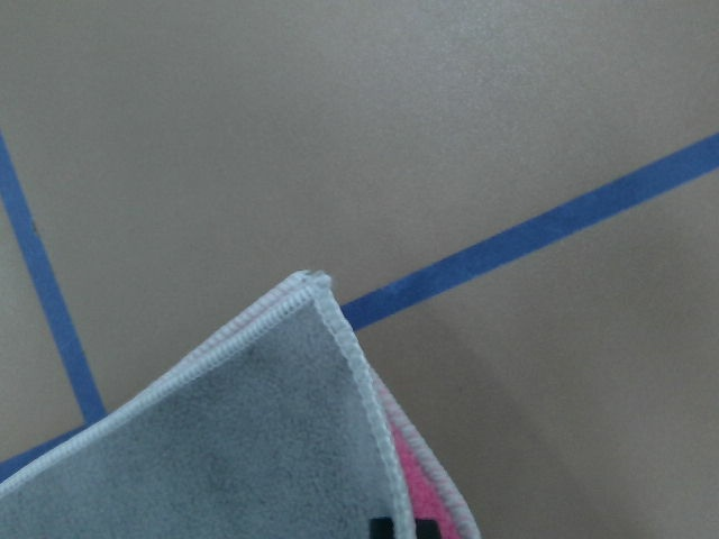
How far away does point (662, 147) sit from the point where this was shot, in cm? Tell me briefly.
Roughly 16.7 centimetres from the viewpoint.

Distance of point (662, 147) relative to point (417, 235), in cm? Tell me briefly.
Best guess: 8.3 centimetres.

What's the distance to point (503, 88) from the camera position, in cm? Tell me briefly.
About 17.8 centimetres from the camera.

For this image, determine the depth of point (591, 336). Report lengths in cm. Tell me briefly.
Approximately 16.8 centimetres.

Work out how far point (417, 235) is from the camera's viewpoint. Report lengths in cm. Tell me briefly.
18.0 centimetres, roughly.

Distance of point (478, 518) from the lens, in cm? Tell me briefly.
The depth is 17.2 centimetres.

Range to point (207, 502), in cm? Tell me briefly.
Roughly 18.2 centimetres from the viewpoint.

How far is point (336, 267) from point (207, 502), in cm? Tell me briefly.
The distance is about 9.5 centimetres.

